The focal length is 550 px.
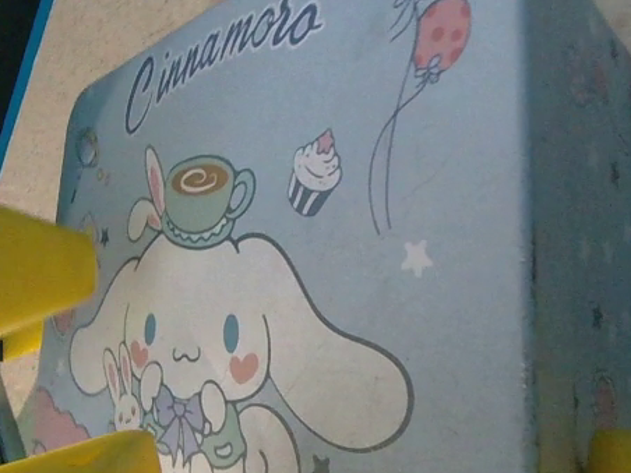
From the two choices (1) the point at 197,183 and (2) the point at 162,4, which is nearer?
(1) the point at 197,183

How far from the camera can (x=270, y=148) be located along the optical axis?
11.2 centimetres

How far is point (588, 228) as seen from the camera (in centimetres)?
9.3

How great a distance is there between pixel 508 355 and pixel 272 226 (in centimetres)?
5.3

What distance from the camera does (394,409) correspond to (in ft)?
0.27

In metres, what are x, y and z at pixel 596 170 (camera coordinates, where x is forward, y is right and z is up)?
(0.100, 0.053, 0.012)

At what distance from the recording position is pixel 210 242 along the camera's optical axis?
0.401ft

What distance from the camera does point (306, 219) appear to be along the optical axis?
10.1 centimetres

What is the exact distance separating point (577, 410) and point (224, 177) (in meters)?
0.08

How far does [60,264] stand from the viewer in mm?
125

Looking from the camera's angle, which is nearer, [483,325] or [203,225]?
[483,325]

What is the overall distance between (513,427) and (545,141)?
0.04m

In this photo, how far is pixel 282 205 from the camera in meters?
0.11

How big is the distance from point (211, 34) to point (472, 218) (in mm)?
87

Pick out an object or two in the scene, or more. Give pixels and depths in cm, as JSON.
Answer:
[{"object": "tin box", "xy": [332, 193], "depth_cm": 9.8}]

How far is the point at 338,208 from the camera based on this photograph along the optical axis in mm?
96

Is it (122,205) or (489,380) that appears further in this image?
(122,205)

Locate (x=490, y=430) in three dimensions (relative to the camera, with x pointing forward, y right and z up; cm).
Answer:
(7.1, 2.4, -2.6)
